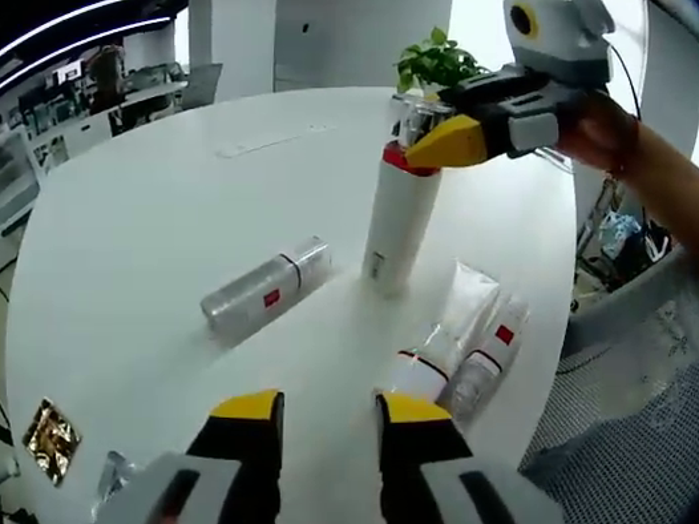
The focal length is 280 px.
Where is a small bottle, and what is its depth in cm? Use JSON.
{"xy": [238, 309], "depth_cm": 20.3}
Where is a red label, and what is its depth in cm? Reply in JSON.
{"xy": [504, 331], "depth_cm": 18.9}
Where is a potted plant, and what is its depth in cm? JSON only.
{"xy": [433, 65], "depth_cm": 77.3}
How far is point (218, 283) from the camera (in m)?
0.247
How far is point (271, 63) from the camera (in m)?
2.459
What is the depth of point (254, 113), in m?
0.726
